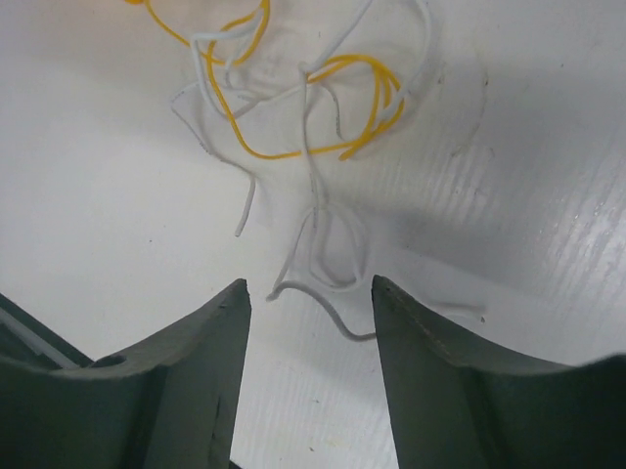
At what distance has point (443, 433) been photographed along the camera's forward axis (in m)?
0.071

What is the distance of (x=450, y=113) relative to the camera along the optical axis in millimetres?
150

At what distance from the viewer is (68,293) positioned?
0.284 meters

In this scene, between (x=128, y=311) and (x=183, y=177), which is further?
(x=128, y=311)

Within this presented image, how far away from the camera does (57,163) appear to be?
0.885 feet

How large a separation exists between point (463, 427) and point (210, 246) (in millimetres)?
176

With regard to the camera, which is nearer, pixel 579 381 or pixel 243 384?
pixel 579 381

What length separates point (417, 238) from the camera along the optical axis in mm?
163

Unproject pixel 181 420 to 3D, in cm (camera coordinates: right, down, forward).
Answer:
(-2.6, 3.5, 7.3)

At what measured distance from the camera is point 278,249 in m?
0.195

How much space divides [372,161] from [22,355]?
0.349 m

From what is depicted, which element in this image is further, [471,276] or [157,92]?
[157,92]

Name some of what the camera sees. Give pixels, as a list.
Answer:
- cables (293, 153)

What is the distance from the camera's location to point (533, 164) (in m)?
0.140

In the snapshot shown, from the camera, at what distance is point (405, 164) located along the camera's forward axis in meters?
0.161

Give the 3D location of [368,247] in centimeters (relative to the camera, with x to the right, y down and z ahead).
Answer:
(2.4, 0.4, 17.3)

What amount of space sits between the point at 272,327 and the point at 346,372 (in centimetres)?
4.5

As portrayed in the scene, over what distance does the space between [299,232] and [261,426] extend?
4.58 inches
